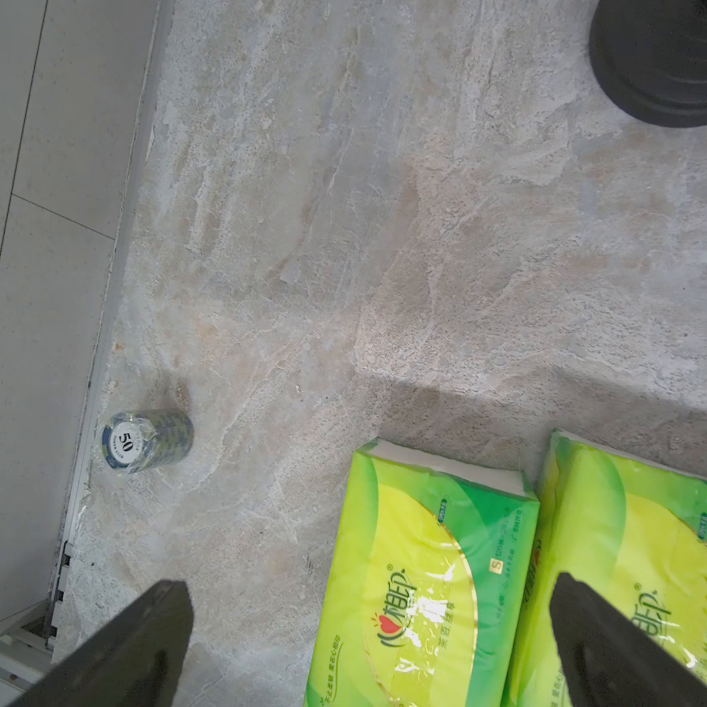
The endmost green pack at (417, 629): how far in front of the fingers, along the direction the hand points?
5.5 centimetres

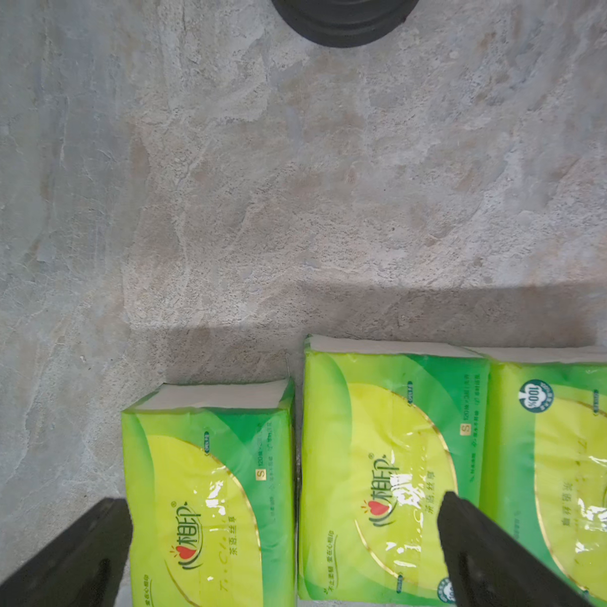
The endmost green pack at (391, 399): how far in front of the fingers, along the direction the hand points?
7.6 centimetres

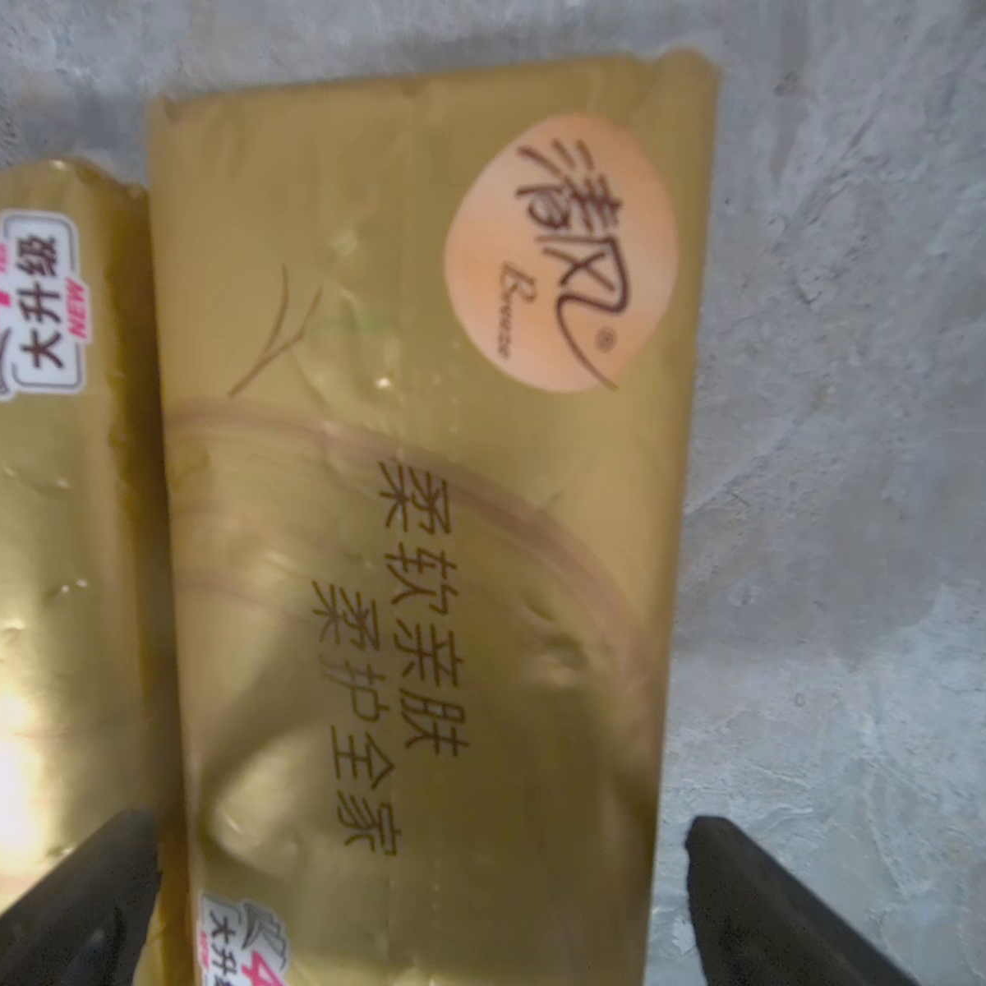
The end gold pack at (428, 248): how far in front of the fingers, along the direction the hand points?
1.9 centimetres

